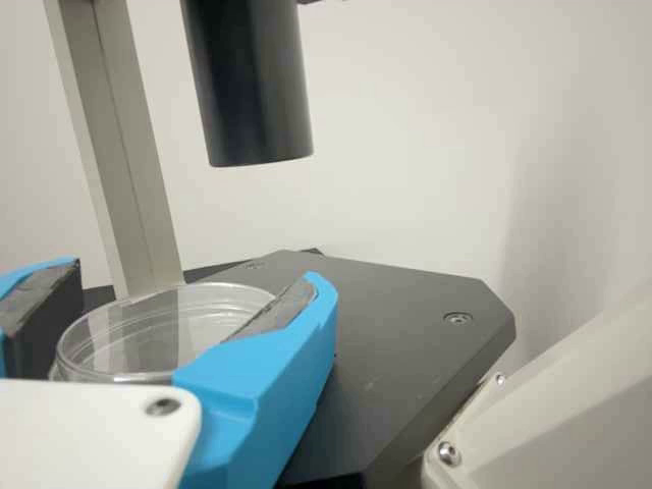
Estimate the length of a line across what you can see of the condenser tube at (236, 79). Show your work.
Real span ≈ 4.2 cm
Edges: (196, 84), (303, 72)
Span in the image = √((303 - 196)² + (84 - 72)²) = 108 px
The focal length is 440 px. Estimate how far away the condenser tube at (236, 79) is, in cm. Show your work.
Depth = focal length × real span / span in the image = 440 × 4.2 / 108 = 17.1 cm
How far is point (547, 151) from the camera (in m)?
0.56
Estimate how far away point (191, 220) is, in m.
0.99
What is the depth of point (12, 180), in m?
0.93
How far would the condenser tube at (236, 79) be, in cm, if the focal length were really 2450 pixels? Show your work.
Depth = focal length × real span / span in the image = 2450 × 4.2 / 108 = 95.3 cm
